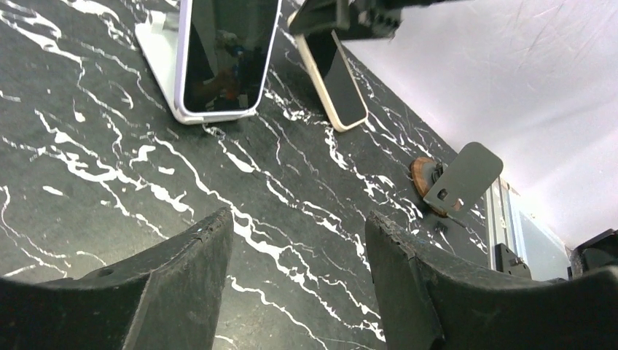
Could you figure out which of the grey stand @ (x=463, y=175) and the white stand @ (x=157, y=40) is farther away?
grey stand
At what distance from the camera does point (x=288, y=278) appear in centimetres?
24.8
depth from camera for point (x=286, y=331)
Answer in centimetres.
22.5
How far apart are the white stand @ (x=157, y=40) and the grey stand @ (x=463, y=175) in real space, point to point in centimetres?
37.9
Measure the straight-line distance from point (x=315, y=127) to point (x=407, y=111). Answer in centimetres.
23.8
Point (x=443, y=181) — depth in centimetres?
40.6
